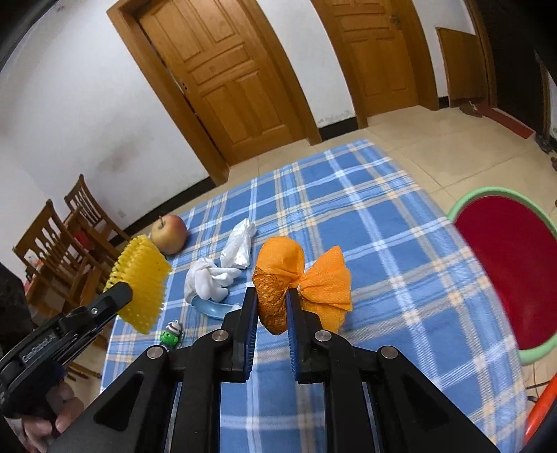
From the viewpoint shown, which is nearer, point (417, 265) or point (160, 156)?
point (417, 265)

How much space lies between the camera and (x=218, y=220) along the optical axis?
0.37 m

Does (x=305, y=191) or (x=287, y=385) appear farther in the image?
(x=305, y=191)

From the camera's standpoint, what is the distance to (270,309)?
113 mm

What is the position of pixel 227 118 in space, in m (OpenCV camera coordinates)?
(-0.406, -1.059, 1.665)

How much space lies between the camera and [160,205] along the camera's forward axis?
1.89m

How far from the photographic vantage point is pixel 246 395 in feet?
0.52

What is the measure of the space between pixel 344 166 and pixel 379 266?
19.9cm

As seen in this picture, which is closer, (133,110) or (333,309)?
(333,309)

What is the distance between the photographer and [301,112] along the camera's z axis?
1.45 metres

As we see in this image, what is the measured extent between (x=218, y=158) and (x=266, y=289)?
192.6 centimetres

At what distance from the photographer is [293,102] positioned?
1.49 meters

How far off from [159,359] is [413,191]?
0.30 meters

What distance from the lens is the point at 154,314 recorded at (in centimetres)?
16.5

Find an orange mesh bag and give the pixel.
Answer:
(299, 278)

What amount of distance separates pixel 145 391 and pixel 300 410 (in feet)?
0.47

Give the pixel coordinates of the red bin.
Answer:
[508,265]

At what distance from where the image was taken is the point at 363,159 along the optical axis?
0.32 metres

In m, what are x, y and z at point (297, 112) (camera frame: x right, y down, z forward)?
(0.193, -1.046, 1.558)
